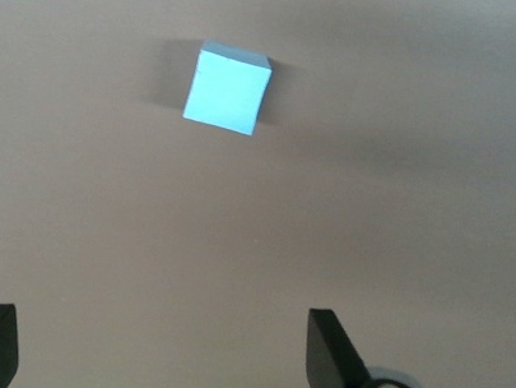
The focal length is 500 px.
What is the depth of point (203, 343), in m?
0.574
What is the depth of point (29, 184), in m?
0.518
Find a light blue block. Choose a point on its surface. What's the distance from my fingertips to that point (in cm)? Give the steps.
Where the fingertips would meet: at (162, 336), depth ≈ 16.4 cm
Light blue block: at (231, 79), depth ≈ 40.4 cm
Ahead = object depth - fingertip depth = 40.4 - 16.4 = 24.0 cm
Right of the fingertips ≈ 4.1 cm
Down from the fingertips ≈ -11.9 cm
Total distance = √(ahead² + right² + down²) = √(24.0² + 4.1² + (-11.9)²) = 27.1 cm
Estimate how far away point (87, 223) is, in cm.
53.0
